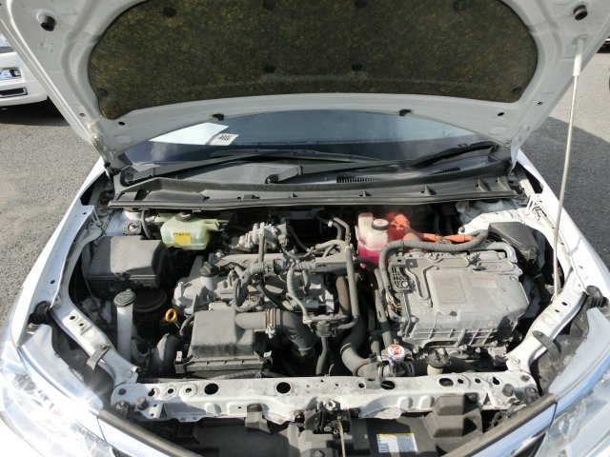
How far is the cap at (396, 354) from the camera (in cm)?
92.0
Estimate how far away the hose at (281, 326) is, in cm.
104.0
